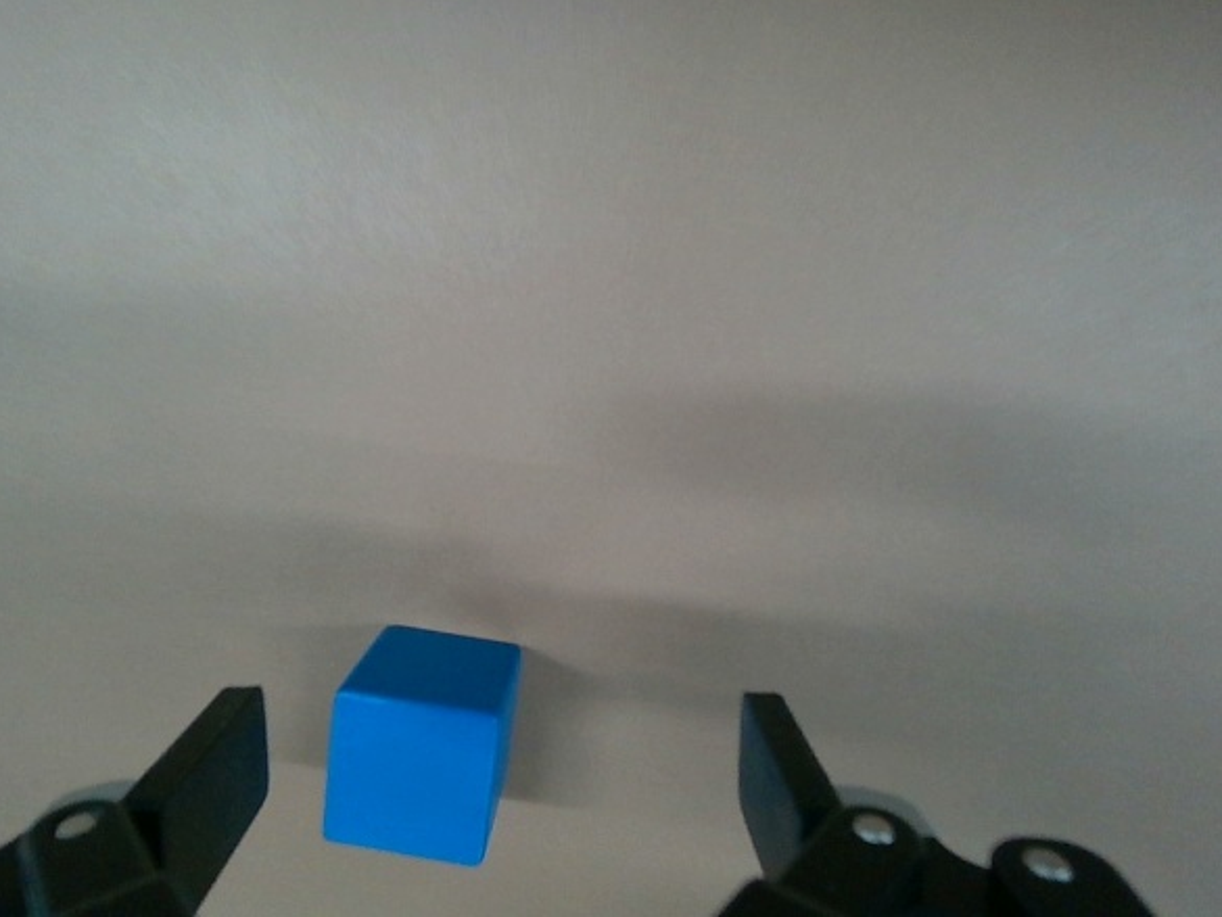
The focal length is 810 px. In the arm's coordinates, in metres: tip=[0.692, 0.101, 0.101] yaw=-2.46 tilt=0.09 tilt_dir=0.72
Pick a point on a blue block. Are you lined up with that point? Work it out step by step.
Blue block: pixel (420, 742)
Going straight down, the gripper lands at: (555, 564)
Gap right in the image: about -0.034 m
Gap up in the image: about -0.037 m
Image right, in the arm's axes = (cos(yaw), sin(yaw)) = (cos(-2.46), sin(-2.46)) = (-0.777, -0.630)
Image up, in the arm's axes = (-sin(yaw), cos(yaw)) = (0.630, -0.777)
Move = gap right * image right + gap up * image up = -0.034 * (-0.777, -0.630) + (-0.037) * (0.630, -0.777) = (0.003, 0.050) m
New position = tip + move = (0.692, 0.101) + (0.003, 0.050) = (0.695, 0.151) m
Length of the move = sqrt(0.003^2 + 0.050^2) = 0.050 m
Lined up (within 0.02 m)? 0.050 >= 0.02, so no
